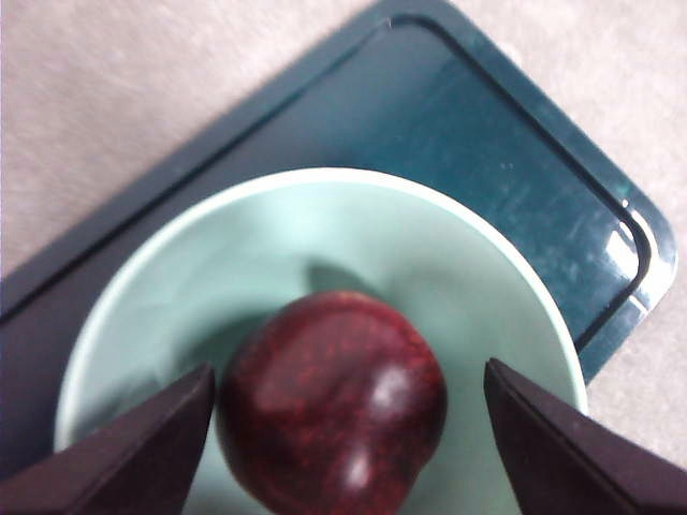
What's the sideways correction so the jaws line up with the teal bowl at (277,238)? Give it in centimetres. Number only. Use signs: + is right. -2.3
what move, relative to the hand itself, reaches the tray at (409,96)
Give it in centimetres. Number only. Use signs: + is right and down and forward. +2.2, -6.3, +10.3
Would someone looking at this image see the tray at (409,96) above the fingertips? yes
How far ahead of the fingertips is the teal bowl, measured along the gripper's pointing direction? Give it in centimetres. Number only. 3.5
